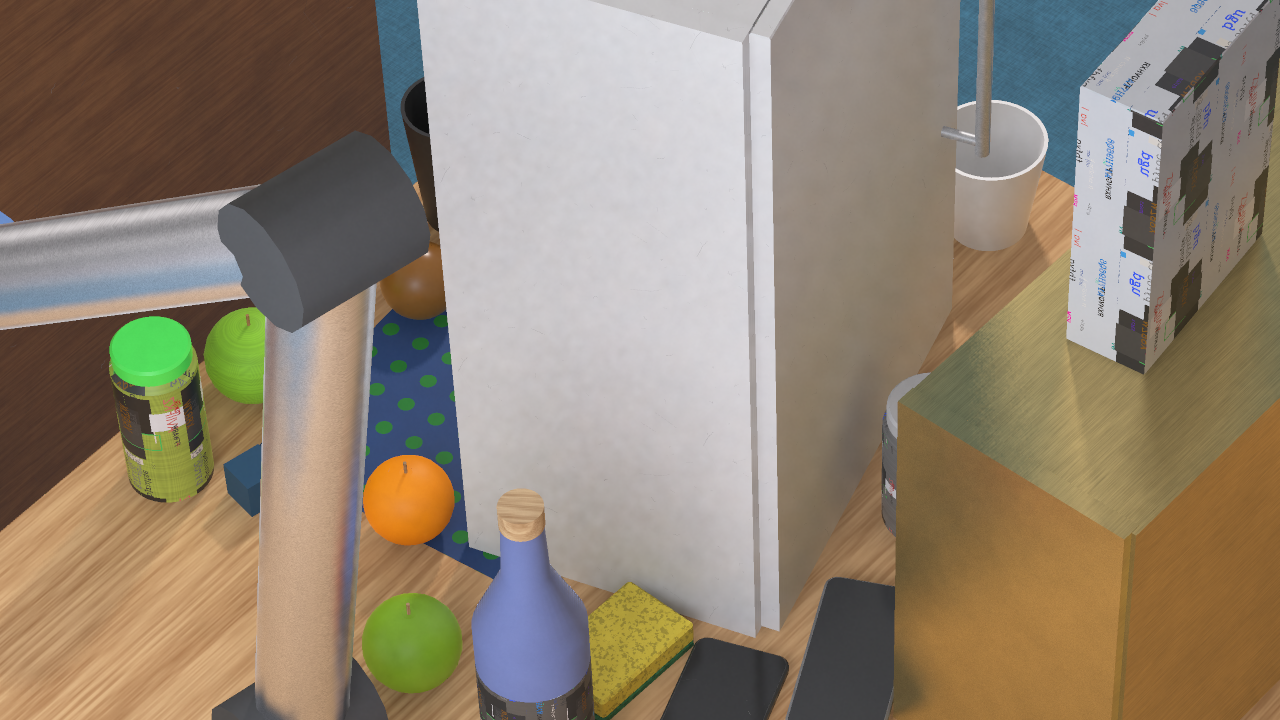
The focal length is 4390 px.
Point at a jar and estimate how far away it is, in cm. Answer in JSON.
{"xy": [160, 409], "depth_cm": 310.1}
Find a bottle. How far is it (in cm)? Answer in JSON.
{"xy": [530, 627], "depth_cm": 281.6}
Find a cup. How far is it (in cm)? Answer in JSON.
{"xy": [998, 177], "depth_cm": 325.5}
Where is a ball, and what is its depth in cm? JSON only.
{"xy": [417, 287], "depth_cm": 325.4}
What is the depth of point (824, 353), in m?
2.980
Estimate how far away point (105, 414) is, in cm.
386.2
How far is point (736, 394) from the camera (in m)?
2.897
